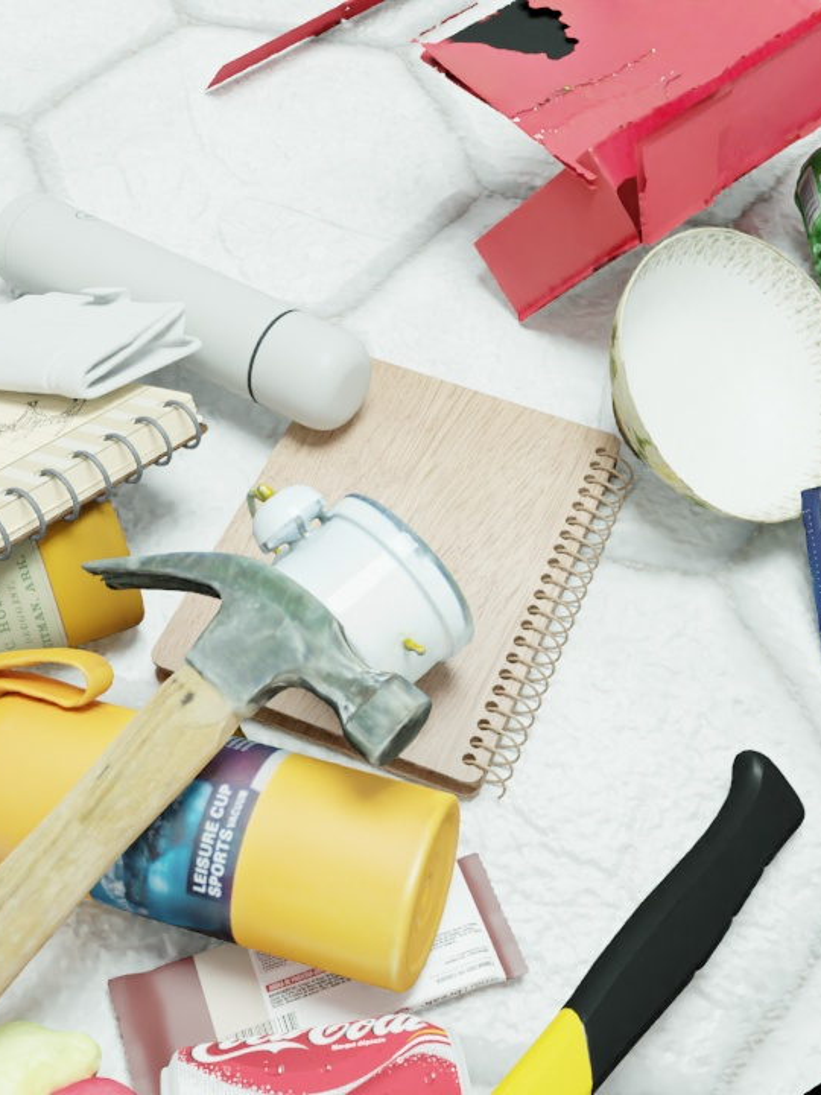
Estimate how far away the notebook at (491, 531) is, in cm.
66.6
